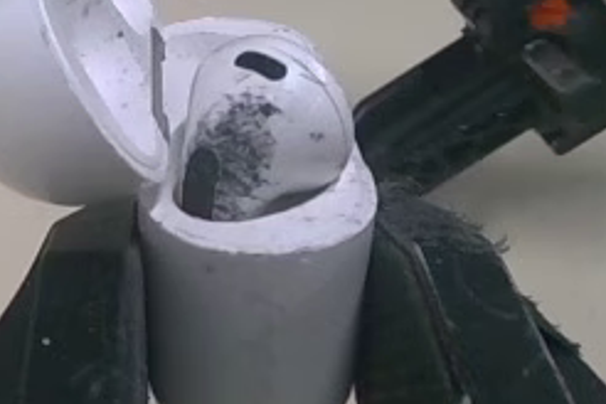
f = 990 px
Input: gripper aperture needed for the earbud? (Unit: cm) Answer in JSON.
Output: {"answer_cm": 1.4}
